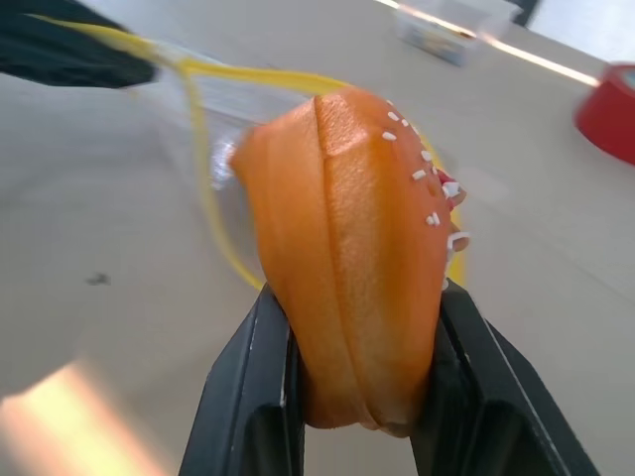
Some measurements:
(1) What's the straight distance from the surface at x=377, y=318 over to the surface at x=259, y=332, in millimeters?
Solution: roughly 20 millimeters
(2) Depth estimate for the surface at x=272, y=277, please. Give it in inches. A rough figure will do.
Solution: roughly 3 inches
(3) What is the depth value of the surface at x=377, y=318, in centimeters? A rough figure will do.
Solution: roughly 6 centimeters
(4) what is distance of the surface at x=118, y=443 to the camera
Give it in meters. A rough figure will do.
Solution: roughly 0.14 meters
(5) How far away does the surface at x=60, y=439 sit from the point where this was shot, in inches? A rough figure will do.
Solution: roughly 5 inches
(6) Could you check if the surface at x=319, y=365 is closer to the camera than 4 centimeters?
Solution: no
